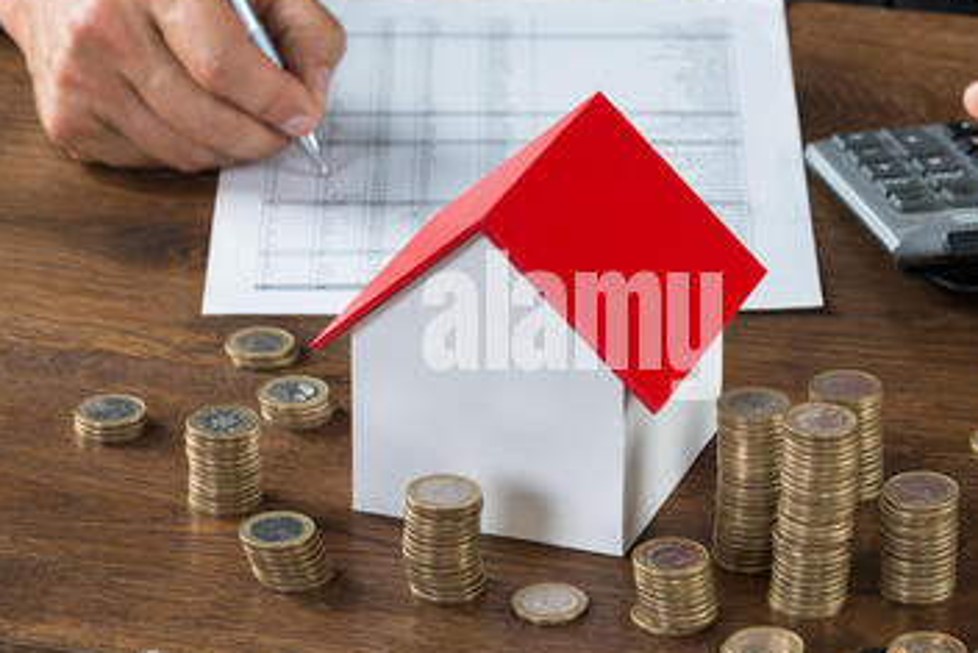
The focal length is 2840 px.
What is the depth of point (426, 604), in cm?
78.7
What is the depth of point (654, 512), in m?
0.829
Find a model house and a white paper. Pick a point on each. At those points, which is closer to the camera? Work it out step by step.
Model house: at (551, 340), depth ≈ 79.1 cm
White paper: at (504, 98), depth ≈ 109.5 cm
Comparison: 79.1 < 109.5
Answer: model house
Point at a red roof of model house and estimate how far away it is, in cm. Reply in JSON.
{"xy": [593, 234], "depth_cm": 80.2}
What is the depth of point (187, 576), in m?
0.794
